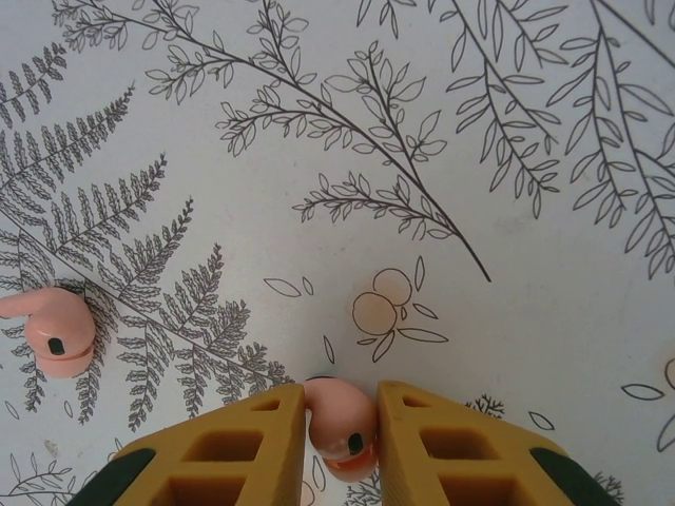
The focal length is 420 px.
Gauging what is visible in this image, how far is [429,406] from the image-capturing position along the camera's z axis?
7.9 cm

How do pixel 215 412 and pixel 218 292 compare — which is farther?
pixel 218 292

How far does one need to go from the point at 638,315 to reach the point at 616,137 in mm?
34

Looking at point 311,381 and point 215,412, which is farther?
point 311,381

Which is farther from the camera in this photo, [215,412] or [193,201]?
[193,201]

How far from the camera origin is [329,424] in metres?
0.085

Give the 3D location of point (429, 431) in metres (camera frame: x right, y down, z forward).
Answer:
(0.016, 0.031, 0.071)

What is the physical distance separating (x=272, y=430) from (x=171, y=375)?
2.05 inches

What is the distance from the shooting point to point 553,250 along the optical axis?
0.080 metres

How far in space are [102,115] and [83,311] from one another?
0.050 m

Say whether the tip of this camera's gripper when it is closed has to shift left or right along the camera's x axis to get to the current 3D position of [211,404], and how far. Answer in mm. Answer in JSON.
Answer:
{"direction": "left", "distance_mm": 34}

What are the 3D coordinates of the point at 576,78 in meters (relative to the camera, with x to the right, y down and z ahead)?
(0.043, -0.032, 0.075)

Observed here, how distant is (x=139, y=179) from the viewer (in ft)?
0.338

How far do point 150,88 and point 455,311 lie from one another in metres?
0.087

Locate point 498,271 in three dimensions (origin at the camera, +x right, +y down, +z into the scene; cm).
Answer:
(3.2, 0.4, 8.4)

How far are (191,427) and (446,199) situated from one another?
6.4 cm

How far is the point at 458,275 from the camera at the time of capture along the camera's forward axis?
8.6cm

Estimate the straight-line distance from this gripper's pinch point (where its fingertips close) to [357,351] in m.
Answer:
0.012

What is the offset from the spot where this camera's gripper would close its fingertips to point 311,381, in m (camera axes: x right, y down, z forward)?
(-0.007, -0.004, 0.003)

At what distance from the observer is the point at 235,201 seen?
0.097m

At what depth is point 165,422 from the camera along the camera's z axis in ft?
0.372

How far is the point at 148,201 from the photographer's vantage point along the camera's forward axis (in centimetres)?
10.3

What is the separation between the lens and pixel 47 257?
0.115 metres

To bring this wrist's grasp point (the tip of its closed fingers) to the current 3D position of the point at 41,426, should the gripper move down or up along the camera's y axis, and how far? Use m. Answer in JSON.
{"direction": "down", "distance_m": 0.020}
